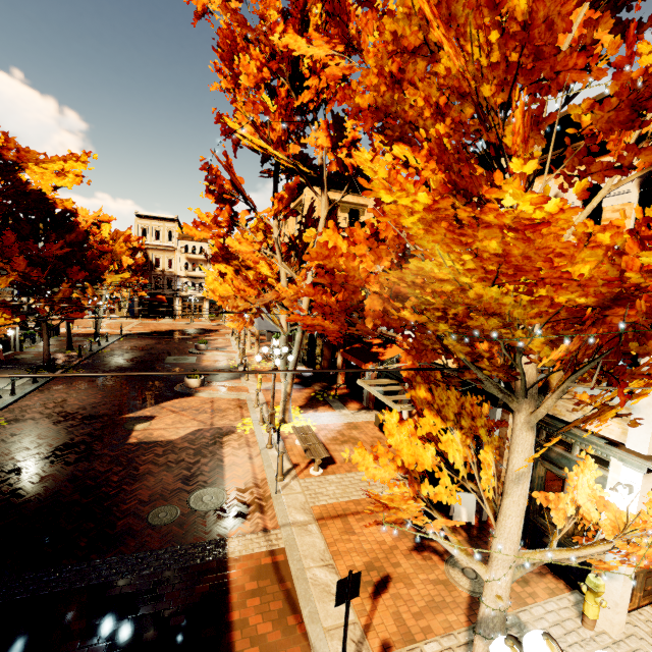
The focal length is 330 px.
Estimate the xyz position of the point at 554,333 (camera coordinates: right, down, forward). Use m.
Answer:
(2.01, 0.07, 2.87)

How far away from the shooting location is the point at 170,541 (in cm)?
739

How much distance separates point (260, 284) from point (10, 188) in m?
8.70

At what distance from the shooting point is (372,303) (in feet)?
11.6

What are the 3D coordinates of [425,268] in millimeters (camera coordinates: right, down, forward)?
(863, -500, 2832)

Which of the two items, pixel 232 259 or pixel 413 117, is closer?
pixel 413 117

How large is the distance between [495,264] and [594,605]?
24.1 feet

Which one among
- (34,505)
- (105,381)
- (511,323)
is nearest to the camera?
(511,323)

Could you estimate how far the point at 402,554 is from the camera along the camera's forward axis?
289 inches

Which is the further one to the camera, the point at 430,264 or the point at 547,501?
the point at 547,501

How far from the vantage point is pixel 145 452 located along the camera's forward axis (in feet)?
36.2

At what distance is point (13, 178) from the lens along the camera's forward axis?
10.7m

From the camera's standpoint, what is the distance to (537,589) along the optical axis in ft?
21.9

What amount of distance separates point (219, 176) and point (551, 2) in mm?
13241

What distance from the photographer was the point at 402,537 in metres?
7.85

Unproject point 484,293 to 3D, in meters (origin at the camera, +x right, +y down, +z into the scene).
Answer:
(1.37, -0.28, 2.82)

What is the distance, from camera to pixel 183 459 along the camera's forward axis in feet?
35.3

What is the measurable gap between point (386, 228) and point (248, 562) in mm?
7341

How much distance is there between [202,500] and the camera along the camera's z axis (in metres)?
8.81

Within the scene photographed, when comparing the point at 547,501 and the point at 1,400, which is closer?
the point at 547,501

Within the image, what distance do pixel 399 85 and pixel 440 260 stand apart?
7.32 feet

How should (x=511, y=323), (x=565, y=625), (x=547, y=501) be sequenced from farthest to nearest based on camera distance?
(x=565, y=625) > (x=547, y=501) > (x=511, y=323)

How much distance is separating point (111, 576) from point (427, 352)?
7.54 m
